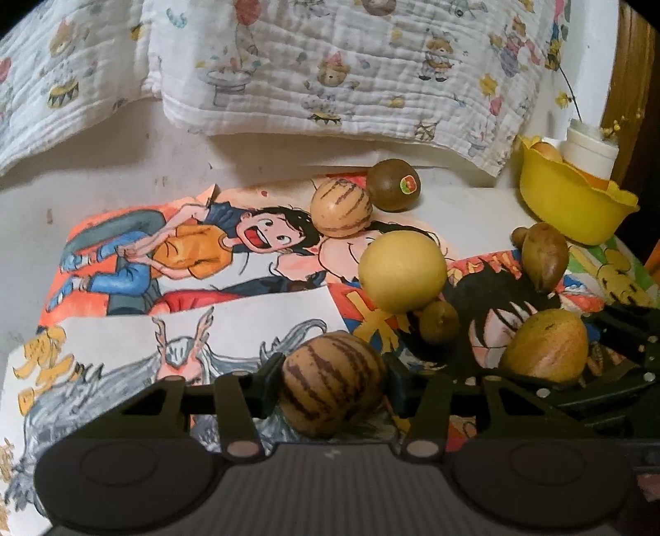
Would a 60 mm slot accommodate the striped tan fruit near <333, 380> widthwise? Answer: Yes
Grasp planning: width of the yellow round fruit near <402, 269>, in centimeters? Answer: Approx. 5.7 cm
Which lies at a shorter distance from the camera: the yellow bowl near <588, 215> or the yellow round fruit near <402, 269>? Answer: The yellow round fruit
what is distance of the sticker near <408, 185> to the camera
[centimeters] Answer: Approx. 29.6 cm
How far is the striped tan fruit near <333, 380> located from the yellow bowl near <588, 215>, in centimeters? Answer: Approx. 38.3 cm
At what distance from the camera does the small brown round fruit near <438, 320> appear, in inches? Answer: Approx. 7.1 in
